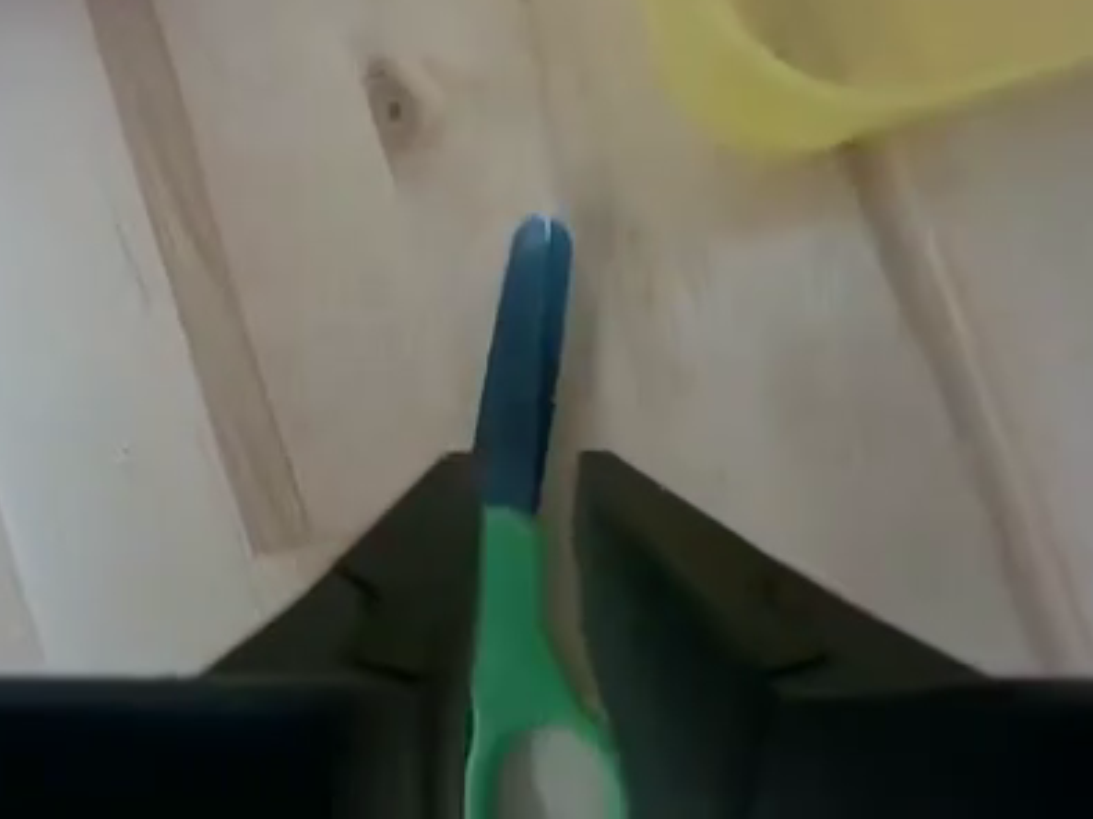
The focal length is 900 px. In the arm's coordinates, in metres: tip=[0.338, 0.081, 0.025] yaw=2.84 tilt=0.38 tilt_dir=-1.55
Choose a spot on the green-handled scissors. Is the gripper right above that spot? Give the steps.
Green-handled scissors: at (524, 416)
Spot straight below the gripper: (543, 450)
Error right in the picture ≈ -0.003 m
Error up in the picture ≈ 0.005 m
Picture right, in the arm's axes = (cos(yaw), sin(yaw)) = (cos(2.84), sin(2.84)) = (-0.955, 0.297)
Picture up, in the arm's axes = (-sin(yaw), cos(yaw)) = (-0.297, -0.955)
Move = error right × picture right + error up × picture up = -0.003 × (-0.955, 0.297) + 0.005 × (-0.297, -0.955) = (0.001, -0.006) m
Target = tip + move = (0.338, 0.081) + (0.001, -0.006) = (0.339, 0.075) m
Distance to move = √(0.001² + (-0.006)²) = 0.006 m
Lined up (within 0.02 m)? 0.006 < 0.02, so yes
